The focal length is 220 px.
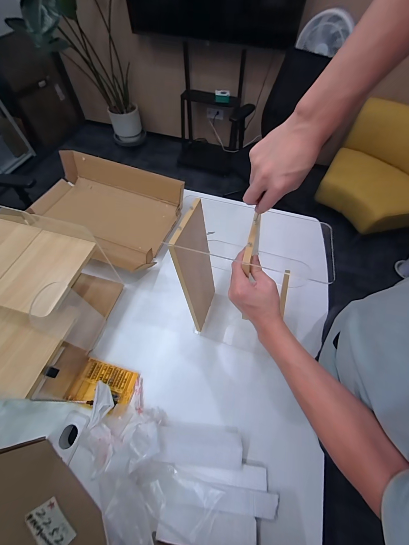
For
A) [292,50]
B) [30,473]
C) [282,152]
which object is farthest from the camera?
[292,50]

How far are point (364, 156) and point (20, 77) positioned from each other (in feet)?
9.72

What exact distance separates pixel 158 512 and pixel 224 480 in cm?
15.0

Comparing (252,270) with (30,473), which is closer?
(252,270)

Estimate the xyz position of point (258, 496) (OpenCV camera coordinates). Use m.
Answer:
(0.121, 0.505, 0.492)

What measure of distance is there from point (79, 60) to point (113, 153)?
0.70 metres

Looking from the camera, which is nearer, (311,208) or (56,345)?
(56,345)

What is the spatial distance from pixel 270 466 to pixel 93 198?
1127mm

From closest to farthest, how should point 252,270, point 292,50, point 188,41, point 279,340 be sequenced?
point 279,340 < point 252,270 < point 292,50 < point 188,41

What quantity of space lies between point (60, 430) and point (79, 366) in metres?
0.15

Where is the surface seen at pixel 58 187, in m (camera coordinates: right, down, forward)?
(-0.640, -0.373, 0.959)

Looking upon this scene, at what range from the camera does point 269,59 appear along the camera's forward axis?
1615 mm

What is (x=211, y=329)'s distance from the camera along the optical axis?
705mm

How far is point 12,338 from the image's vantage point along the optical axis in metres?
0.50

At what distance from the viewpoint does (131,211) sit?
949mm

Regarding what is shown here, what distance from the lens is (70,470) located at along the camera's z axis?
19.98 inches

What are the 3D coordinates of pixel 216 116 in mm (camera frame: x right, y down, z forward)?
(115, -1537, 2158)

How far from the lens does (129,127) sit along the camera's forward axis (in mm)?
2270

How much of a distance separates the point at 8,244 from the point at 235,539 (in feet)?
2.64

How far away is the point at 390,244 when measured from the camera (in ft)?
5.70

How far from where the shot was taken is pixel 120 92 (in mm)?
2039

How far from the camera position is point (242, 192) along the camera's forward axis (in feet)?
6.72

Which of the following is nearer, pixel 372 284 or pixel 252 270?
pixel 252 270
